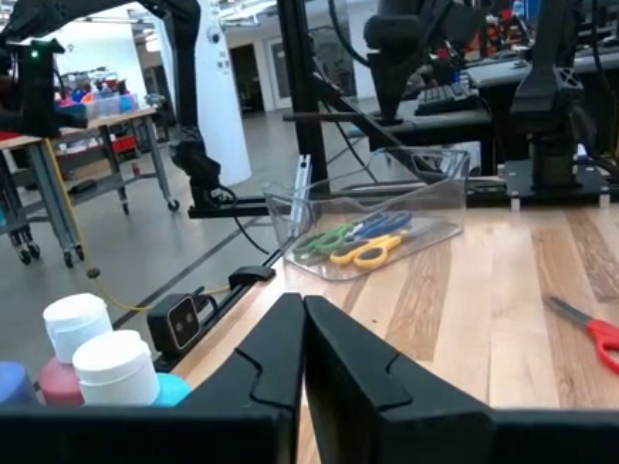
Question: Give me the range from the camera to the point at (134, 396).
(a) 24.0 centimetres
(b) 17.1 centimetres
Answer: (b)

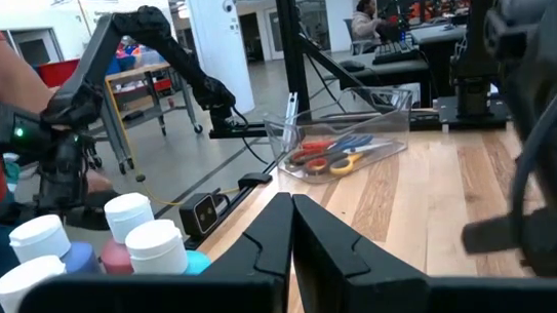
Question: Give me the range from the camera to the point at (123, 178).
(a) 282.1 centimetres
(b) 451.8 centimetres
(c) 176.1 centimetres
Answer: (a)

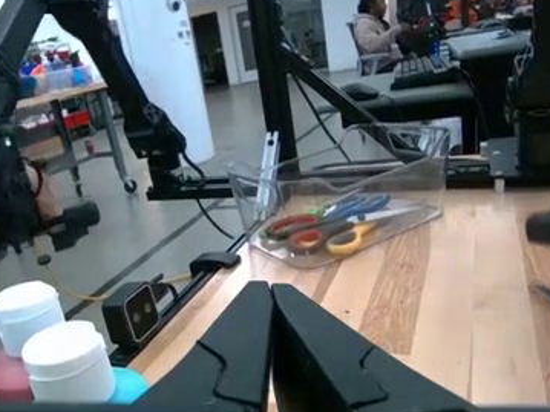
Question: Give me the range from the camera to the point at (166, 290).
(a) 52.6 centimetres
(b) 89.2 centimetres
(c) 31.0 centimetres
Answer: (a)

